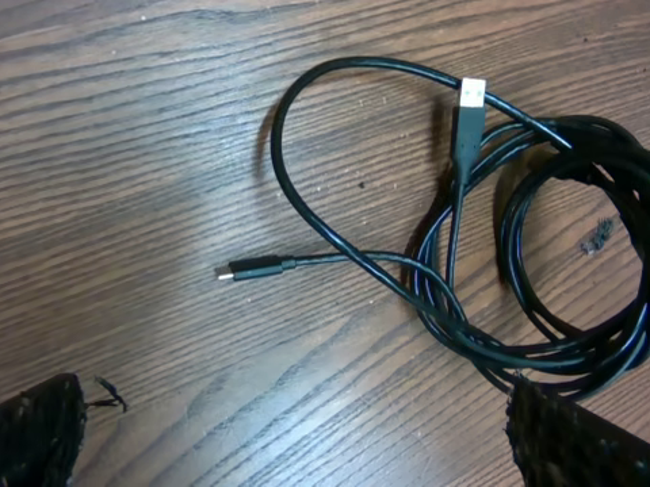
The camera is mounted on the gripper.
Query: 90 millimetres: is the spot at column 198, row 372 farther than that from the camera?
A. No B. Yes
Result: B
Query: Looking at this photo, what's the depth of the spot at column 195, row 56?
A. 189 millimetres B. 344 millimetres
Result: A
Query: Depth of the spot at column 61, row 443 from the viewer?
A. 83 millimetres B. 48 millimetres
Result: A
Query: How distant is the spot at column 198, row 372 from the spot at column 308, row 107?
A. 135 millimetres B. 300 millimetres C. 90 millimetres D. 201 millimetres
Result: A
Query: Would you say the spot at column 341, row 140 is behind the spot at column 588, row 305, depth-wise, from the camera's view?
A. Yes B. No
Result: B
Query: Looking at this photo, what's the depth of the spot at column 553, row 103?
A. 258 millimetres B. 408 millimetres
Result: A
